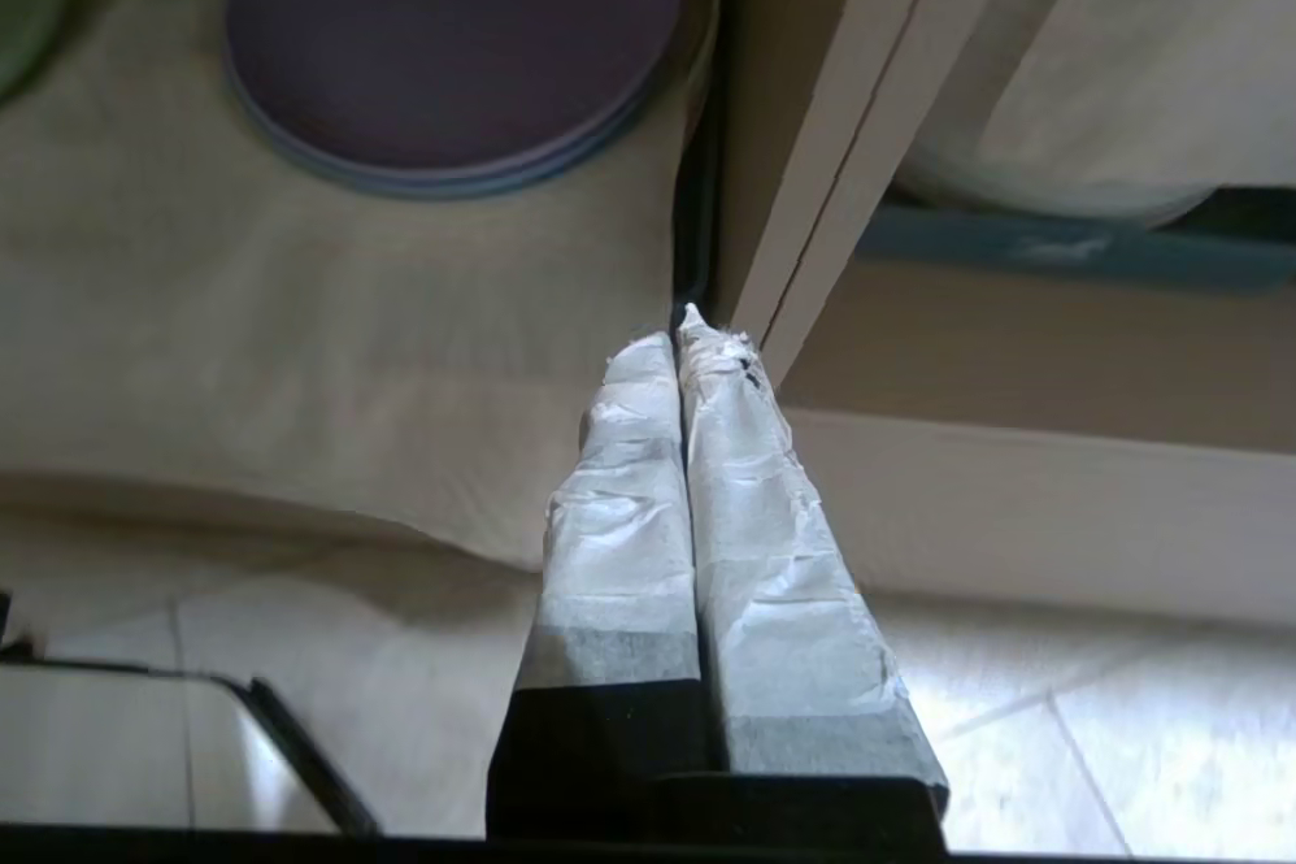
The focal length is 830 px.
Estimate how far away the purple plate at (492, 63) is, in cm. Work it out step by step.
Real size ≈ 16.9 cm
Endpoints: (229, 63), (659, 63)
Size in the image = 659 − 229 = 430 px
Distance = focal length × real size ÷ size in the image = 830 × 16.9 ÷ 430 = 32.6 cm
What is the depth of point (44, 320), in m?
0.344
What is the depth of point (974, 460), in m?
0.377
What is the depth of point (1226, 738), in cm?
74.8
